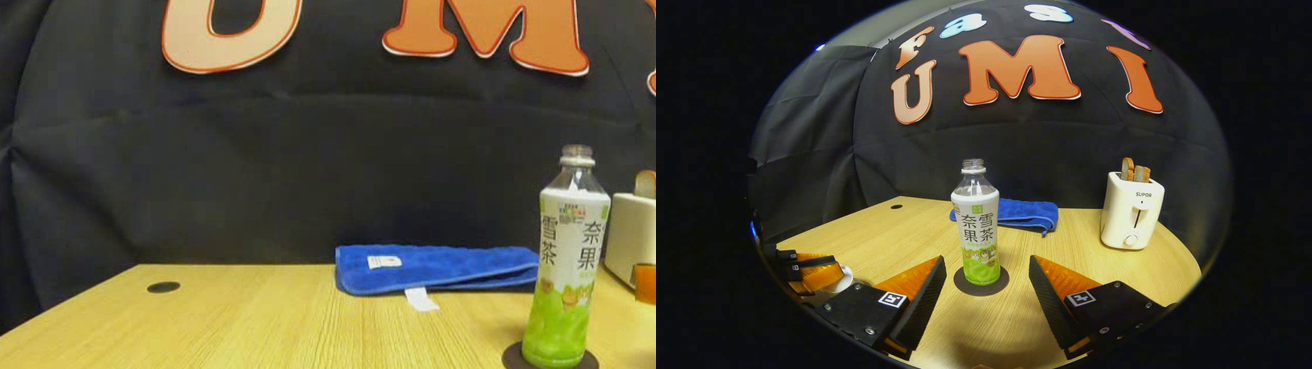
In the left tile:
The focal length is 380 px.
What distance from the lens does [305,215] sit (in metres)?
0.662

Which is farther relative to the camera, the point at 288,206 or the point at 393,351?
the point at 288,206

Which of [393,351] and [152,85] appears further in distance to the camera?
[152,85]

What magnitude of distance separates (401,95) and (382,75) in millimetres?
50

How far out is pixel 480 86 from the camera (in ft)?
1.864

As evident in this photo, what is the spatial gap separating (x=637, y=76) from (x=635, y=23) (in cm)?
13.5

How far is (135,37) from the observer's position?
0.640 m

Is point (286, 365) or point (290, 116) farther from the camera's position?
point (290, 116)

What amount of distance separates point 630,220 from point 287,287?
1.889ft

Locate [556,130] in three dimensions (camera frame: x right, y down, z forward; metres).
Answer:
(0.374, -0.121, 0.541)

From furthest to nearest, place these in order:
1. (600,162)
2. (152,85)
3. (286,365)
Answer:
(152,85), (600,162), (286,365)

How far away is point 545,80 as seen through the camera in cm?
53.6

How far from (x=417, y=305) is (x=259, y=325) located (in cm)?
21.6

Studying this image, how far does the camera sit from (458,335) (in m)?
0.365

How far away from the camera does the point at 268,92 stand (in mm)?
641

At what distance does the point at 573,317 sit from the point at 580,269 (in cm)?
5.2

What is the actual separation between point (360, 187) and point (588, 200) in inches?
16.69

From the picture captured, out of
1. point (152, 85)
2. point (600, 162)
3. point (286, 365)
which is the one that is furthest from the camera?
point (152, 85)

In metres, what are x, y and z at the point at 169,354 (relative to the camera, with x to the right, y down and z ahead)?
(-0.182, 0.196, 0.342)

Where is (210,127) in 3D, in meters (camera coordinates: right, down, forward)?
(-0.219, -0.126, 0.667)

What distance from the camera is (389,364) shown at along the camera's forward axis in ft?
1.031

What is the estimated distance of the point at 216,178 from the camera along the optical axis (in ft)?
2.228

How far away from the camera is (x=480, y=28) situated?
0.549m
